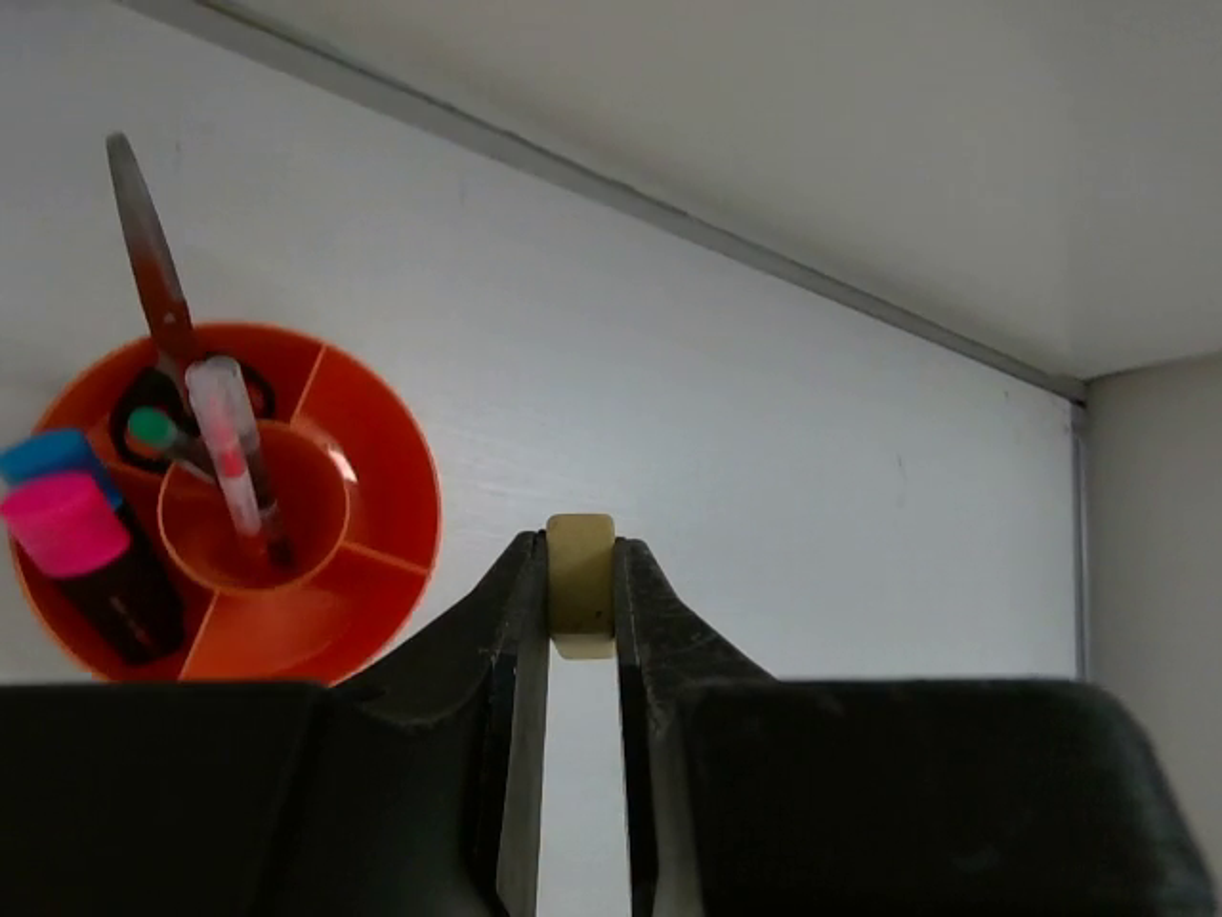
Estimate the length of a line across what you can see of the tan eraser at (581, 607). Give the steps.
Physical size ~ 2.7 cm
Edge pixels: (581, 514), (581, 660)
Size in the image = 660 - 514 = 146 px
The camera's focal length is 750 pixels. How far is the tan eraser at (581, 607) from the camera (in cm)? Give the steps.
Depth = focal length * physical size / size in the image = 750 * 2.7 / 146 = 13.9 cm
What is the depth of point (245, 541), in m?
0.283
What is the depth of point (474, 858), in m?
0.067
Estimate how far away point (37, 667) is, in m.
0.314
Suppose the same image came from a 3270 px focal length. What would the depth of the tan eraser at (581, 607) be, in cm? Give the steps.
Depth = focal length * physical size / size in the image = 3270 * 2.7 / 146 = 60.5 cm
